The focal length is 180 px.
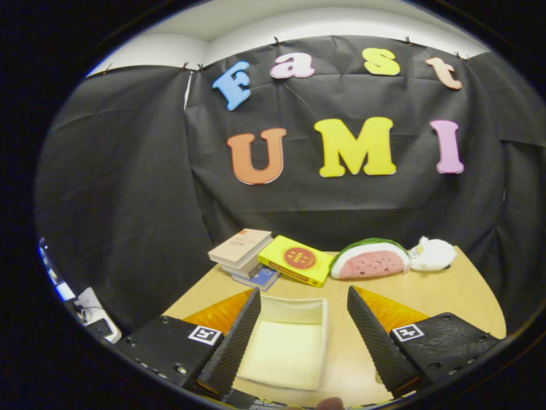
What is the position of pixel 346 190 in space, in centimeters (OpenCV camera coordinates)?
(33.4, -7.9, 79.8)

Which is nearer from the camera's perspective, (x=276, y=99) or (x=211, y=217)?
(x=276, y=99)

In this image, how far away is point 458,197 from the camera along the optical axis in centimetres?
54.8

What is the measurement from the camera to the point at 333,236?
2.831 ft

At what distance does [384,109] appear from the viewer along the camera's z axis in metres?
0.625

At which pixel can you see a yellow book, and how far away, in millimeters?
(297,260), 627 millimeters

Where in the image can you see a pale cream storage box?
(286, 349)

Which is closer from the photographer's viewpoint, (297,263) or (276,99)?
(297,263)

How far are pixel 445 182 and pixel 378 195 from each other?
1.215 ft

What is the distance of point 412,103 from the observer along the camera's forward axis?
546mm

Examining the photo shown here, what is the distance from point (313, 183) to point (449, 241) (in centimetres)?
83.8

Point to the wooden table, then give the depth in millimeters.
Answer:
[438, 287], 349 millimeters

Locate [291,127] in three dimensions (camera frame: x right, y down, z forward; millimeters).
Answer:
(76, -438, 833)

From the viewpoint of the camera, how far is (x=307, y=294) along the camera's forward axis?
0.535 m

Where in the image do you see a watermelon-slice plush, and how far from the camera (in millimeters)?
(371, 259), 523 millimeters

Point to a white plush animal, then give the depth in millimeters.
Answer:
(433, 253), 434 millimeters

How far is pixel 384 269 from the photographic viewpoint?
1.672ft

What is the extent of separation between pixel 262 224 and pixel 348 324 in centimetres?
72.4

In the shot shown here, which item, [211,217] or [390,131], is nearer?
[390,131]

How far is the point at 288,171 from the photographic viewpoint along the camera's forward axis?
887 mm

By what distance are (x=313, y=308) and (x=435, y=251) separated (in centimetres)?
49.5

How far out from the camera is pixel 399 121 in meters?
0.609
